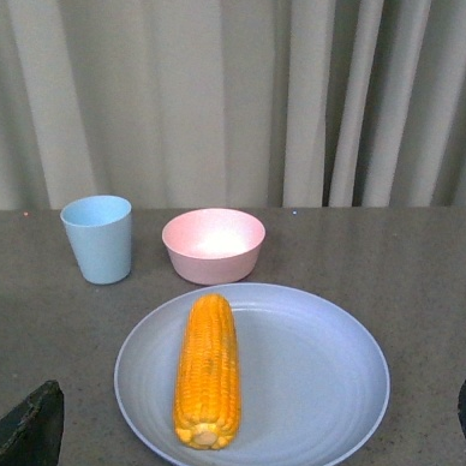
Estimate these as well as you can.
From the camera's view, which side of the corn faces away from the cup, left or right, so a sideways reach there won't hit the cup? Right.
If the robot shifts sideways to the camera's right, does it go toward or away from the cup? Away from.
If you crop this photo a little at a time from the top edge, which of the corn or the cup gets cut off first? The cup.
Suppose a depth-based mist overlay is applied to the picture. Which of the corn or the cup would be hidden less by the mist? The corn.
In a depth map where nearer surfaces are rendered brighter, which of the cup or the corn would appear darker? The cup.
